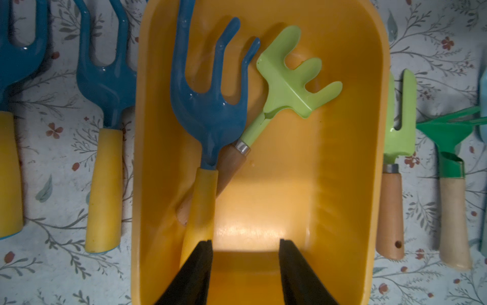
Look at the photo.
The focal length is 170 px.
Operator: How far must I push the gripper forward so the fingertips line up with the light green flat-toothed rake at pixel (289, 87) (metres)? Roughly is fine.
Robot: Still 0.11 metres.
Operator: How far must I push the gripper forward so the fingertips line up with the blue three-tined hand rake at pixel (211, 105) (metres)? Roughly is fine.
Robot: Still 0.07 metres.
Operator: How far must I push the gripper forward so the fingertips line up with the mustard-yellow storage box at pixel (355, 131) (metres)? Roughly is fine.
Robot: Still 0.07 metres.
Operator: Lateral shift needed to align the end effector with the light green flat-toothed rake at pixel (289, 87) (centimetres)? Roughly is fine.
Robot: 4 centimetres right, more or less.
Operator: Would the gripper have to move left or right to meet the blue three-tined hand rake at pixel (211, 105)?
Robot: That's left.
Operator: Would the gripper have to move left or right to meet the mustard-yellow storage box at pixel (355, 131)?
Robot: The mustard-yellow storage box at pixel (355, 131)? right.
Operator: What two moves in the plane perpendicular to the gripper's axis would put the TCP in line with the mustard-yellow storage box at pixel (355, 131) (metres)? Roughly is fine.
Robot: It's 0.09 metres right and 0.04 metres up in the gripper's frame.
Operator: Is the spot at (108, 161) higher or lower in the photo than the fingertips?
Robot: The spot at (108, 161) is higher in the photo.
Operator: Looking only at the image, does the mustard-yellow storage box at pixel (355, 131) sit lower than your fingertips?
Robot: No.
